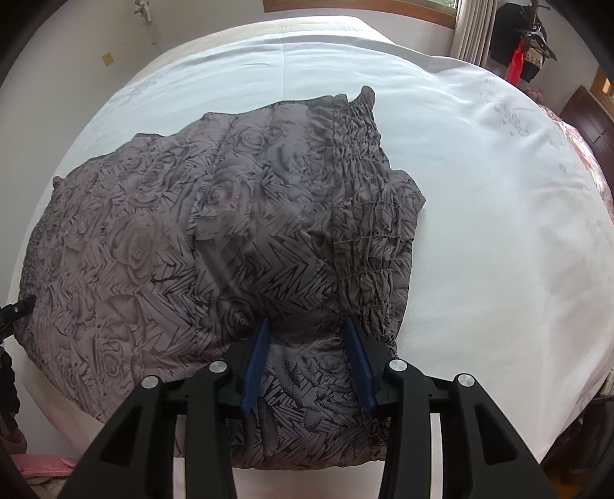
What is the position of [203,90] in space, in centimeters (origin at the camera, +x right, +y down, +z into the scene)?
(-17.8, -29.3, 30.2)

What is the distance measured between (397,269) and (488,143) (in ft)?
0.858

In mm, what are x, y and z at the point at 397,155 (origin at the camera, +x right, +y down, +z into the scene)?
(88, -102, 202)

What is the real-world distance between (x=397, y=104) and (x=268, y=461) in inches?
14.47

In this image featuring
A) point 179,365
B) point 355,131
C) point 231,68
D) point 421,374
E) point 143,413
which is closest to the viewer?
point 143,413

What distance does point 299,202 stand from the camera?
0.446ft

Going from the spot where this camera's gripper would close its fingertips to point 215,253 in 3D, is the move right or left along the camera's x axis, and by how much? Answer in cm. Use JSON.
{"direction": "left", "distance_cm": 5.4}

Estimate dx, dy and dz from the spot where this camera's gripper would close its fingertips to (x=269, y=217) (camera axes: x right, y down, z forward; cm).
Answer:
(-2.2, -6.1, 0.2)

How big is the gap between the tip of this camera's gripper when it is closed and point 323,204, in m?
0.069

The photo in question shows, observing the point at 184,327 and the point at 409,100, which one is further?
the point at 409,100

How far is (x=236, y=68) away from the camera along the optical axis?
0.330 m

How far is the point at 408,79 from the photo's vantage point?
27.9 cm

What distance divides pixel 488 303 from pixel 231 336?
0.607 ft

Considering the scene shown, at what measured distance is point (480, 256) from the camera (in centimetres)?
15.8

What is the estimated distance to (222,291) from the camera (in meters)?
0.127

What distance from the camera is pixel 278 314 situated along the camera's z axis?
123 millimetres

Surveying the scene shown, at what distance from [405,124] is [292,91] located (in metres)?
0.159

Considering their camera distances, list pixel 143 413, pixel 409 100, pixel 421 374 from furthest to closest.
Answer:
pixel 409 100 > pixel 421 374 > pixel 143 413

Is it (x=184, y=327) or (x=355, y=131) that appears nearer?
(x=184, y=327)

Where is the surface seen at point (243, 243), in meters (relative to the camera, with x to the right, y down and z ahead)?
(-0.035, -0.009, 0.128)

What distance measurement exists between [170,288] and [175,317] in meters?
0.018

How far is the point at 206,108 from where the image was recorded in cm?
27.0

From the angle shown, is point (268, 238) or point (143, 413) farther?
point (268, 238)

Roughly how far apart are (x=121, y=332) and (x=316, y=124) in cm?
21.9

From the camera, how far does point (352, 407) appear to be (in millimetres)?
99

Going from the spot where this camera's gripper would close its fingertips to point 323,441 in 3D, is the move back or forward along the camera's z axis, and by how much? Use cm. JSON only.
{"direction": "back", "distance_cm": 3.7}

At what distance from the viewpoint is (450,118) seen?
232mm
